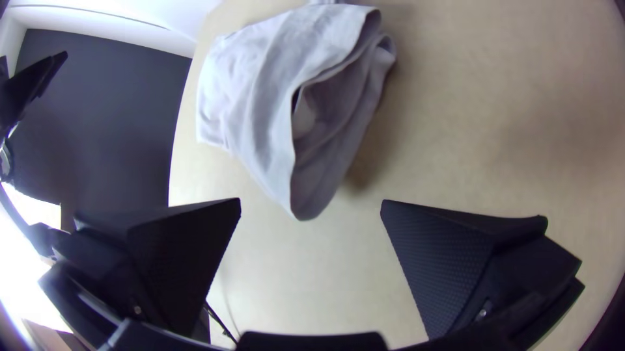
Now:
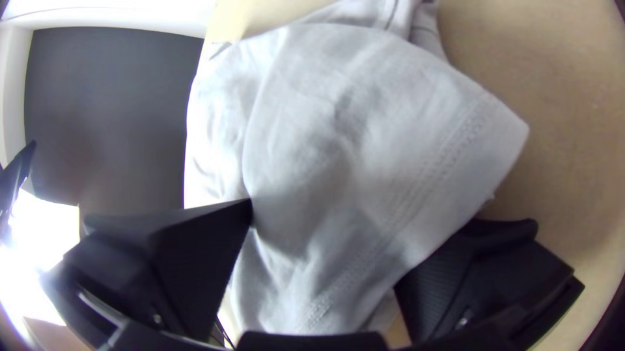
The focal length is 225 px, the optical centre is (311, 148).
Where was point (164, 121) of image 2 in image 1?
[143, 133]
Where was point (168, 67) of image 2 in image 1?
[149, 82]
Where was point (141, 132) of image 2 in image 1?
[121, 143]
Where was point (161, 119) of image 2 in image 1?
[140, 131]
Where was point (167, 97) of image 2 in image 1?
[147, 110]
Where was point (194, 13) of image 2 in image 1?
[184, 27]
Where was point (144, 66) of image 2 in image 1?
[128, 79]
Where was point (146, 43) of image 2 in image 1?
[131, 57]
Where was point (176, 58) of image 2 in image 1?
[157, 73]
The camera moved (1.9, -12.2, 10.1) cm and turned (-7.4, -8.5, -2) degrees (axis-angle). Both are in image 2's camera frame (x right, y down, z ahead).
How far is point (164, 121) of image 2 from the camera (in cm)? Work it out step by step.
In image 1: (143, 133)
Lens distortion: too large to triangulate
Depth by eye ≈ 119.9 cm
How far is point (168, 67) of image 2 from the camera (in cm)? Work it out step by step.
In image 1: (149, 82)
Lens distortion: too large to triangulate
Depth by eye ≈ 112.9 cm
